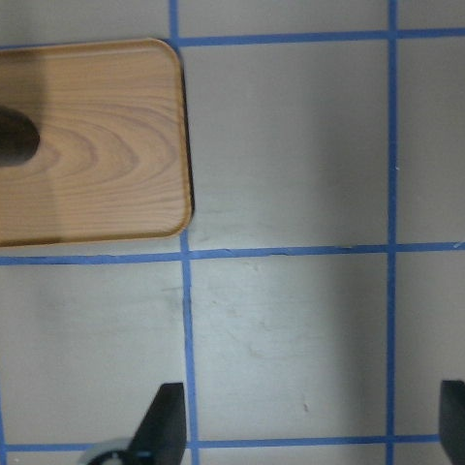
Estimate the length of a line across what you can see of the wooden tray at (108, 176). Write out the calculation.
True size ≈ 21.8 cm
Opposite edges: (66, 46), (78, 240)
Size in pixels = √((78 - 66)² + (240 - 46)²) = 194 px
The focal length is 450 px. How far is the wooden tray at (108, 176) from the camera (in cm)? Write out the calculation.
Depth = focal length × true size / size in pixels = 450 × 21.8 / 194 = 50.6 cm
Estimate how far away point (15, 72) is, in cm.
50.0
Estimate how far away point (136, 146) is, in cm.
50.9
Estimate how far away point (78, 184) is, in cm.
51.5
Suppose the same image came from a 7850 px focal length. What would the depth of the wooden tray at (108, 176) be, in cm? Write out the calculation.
Depth = focal length × true size / size in pixels = 7850 × 21.8 / 194 = 882.1 cm
